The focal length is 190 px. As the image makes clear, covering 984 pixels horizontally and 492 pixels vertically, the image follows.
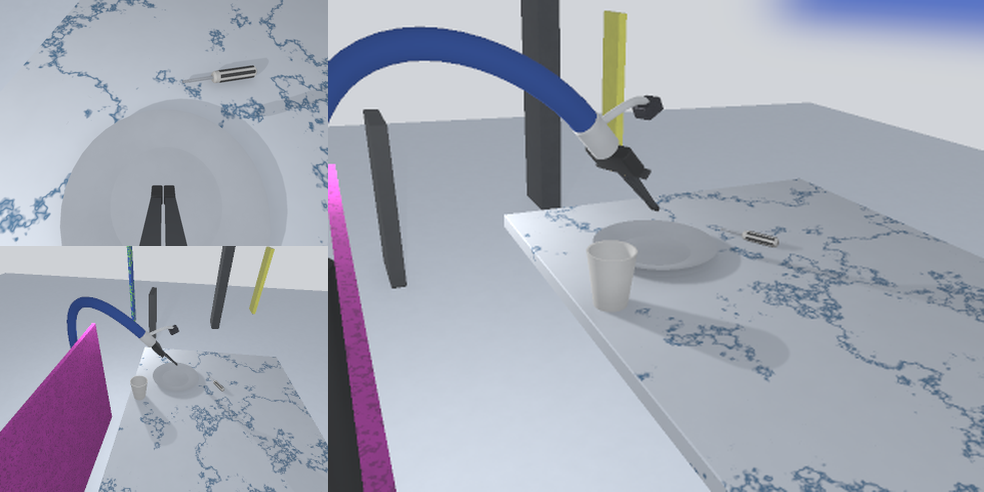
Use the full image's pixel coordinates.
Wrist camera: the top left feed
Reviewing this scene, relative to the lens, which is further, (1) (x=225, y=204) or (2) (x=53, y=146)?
(2) (x=53, y=146)

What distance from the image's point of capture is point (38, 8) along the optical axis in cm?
142.5

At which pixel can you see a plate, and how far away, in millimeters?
[163, 157], 259 millimeters

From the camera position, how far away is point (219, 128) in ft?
0.868

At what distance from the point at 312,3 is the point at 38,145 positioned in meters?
0.598

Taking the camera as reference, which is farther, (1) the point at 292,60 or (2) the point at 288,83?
(1) the point at 292,60

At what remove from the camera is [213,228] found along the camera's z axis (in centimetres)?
22.6

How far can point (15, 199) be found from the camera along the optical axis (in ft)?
0.762

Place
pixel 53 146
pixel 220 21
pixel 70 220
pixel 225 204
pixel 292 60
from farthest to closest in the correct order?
pixel 220 21, pixel 292 60, pixel 53 146, pixel 225 204, pixel 70 220

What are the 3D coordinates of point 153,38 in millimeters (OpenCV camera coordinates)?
(-18, -154, 356)

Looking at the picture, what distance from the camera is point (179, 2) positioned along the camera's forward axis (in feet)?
1.324

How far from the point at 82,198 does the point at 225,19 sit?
39.9cm

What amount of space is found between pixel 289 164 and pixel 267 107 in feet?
0.293

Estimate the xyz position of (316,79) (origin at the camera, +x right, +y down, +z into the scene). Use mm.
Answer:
(262, -74, 335)

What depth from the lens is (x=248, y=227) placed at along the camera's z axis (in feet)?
0.723

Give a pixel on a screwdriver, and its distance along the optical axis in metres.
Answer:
(228, 75), 0.305 metres

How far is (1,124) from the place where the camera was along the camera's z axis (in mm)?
271

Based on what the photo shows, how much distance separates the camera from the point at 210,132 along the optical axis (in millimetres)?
265

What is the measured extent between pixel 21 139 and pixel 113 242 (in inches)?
7.13
